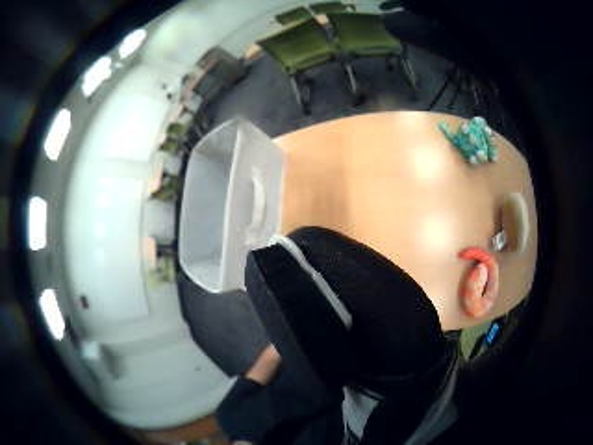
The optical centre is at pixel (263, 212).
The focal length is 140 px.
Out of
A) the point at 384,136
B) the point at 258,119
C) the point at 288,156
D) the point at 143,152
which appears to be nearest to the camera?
the point at 384,136

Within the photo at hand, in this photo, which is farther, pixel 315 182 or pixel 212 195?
pixel 212 195

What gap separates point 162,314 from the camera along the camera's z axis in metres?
1.851

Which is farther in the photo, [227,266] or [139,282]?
[139,282]

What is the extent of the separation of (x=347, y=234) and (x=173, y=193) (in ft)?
7.702

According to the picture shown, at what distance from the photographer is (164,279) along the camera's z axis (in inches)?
74.13

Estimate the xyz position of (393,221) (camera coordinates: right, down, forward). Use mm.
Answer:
(230, 15, 198)

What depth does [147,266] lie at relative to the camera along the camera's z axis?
188.0cm

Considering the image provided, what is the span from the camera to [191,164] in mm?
388

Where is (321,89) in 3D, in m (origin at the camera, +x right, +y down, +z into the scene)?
(0.560, -1.201, 1.053)

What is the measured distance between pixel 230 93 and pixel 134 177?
2.222 m

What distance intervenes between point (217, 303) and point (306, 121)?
221.4 centimetres

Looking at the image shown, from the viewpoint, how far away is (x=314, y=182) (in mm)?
301

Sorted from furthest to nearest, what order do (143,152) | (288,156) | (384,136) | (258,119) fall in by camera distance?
(143,152), (258,119), (288,156), (384,136)

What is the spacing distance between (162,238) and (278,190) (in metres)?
2.630

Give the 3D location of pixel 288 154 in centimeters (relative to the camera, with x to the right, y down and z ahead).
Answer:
(6.2, -15.0, 35.0)

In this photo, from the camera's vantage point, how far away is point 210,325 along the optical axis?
1.623m

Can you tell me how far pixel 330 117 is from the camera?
0.983 m

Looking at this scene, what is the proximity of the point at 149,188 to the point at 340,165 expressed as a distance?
101.08 inches

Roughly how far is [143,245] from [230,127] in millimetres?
2612

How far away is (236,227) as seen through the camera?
9.36 inches

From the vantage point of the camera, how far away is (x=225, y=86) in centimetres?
228.1

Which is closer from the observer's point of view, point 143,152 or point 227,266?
point 227,266
